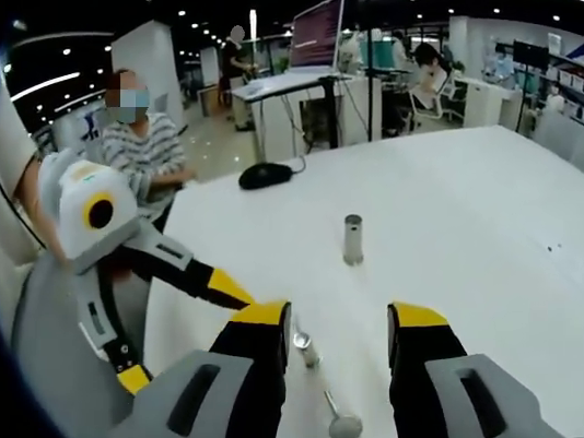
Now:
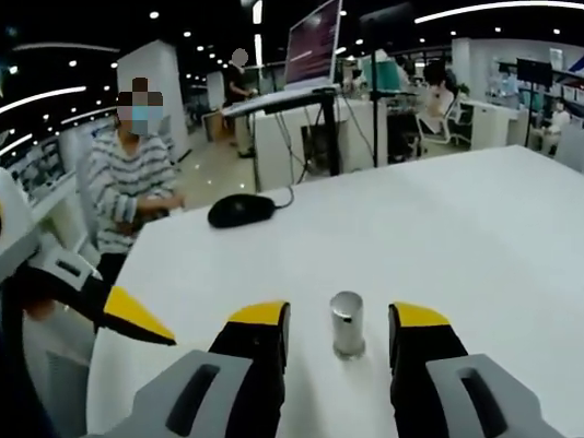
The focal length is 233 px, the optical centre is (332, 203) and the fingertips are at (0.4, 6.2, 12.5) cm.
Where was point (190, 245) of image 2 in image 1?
[223, 207]
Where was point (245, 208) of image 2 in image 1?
[268, 172]
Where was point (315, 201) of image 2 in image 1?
[324, 169]
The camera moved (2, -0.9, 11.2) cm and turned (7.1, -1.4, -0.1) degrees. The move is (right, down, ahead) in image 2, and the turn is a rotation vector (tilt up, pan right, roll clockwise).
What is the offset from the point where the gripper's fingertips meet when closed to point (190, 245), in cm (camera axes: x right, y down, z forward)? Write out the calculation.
Match in image 1: (223, 207)
Lens distortion: too large to triangulate
Estimated depth ≈ 28.9 cm
Right of the camera ≈ -20.6 cm
Down from the camera ≈ 6.1 cm
From the fingertips = (right, down, depth) - fingertips = (-20.6, 6.1, 28.9) - (0.4, 6.2, 12.5) = (-21.0, -0.1, 16.4) cm
If I closed now, would that point be between the fingertips? no
